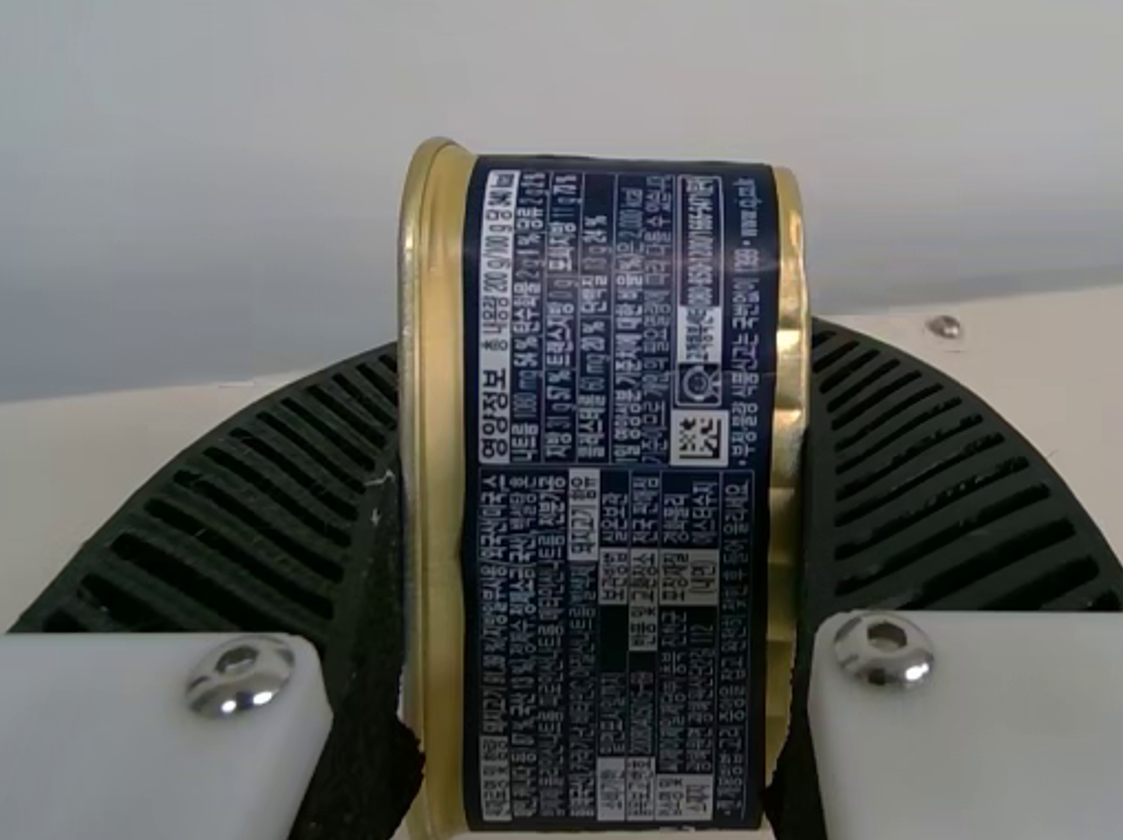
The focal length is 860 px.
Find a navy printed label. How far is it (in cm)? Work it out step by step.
Position in the image: (621, 283)
Opposite edges: (621, 164), (621, 825)
Size in pixels = 825 - 164 = 661 px
Real size ≈ 8.1 cm
Depth = focal length · real size / size in pixels = 860 · 8.1 / 661 = 10.5 cm
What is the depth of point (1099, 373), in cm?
35.0
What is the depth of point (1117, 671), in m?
0.065
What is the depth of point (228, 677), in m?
0.064
